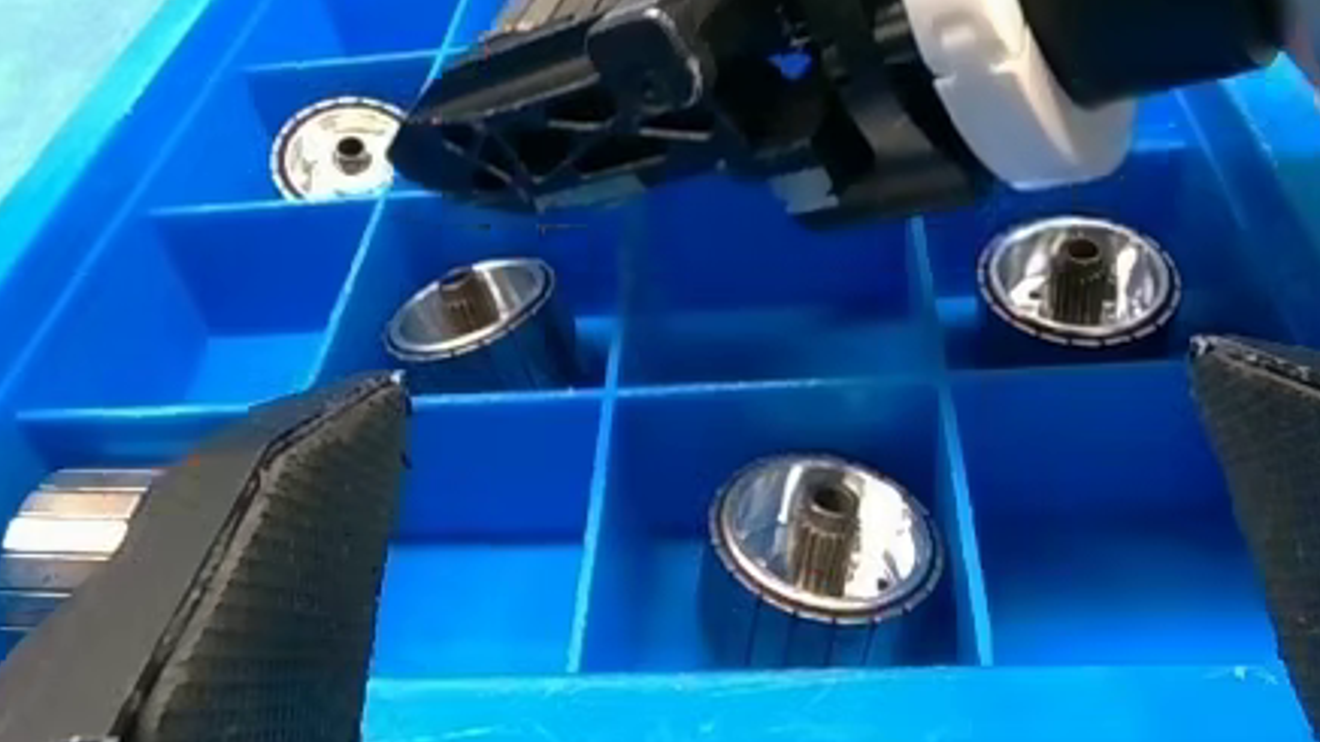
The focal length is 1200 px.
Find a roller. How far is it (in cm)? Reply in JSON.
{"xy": [828, 546], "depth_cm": 16.9}
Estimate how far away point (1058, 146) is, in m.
0.141
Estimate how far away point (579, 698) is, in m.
0.122
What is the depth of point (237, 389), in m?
0.239
